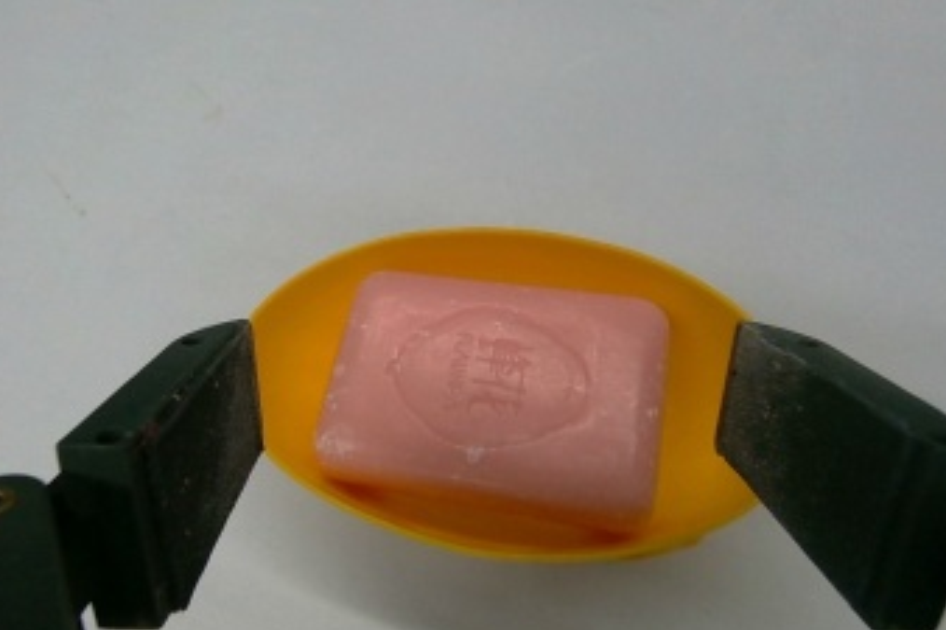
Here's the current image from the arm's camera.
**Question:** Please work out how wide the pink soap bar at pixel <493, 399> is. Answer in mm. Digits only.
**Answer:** 50

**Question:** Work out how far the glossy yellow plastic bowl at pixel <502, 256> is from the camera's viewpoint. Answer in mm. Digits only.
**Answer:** 154

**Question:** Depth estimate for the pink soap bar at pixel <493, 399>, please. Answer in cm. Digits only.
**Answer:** 13

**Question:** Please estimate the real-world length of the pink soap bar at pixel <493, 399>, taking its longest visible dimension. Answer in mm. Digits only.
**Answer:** 74

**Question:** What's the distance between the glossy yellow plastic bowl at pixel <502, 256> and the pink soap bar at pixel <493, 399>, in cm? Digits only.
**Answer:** 4

